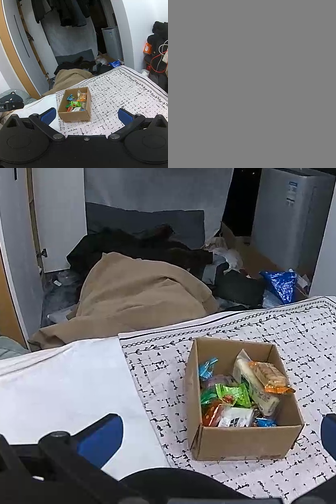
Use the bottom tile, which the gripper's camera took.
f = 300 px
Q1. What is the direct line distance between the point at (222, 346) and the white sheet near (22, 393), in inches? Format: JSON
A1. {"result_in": 16.2}

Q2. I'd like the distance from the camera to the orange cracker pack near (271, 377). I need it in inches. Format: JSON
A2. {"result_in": 17.5}

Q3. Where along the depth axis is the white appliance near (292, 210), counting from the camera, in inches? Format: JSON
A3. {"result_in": 56.6}

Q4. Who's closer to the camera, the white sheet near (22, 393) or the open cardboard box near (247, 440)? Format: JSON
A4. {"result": "open cardboard box"}

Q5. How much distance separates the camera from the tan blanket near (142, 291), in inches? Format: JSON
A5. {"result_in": 39.4}

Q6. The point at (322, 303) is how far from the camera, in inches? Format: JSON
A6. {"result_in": 31.8}

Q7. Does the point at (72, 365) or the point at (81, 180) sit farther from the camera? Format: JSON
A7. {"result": "point at (81, 180)"}

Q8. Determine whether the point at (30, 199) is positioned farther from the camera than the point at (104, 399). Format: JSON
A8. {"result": true}

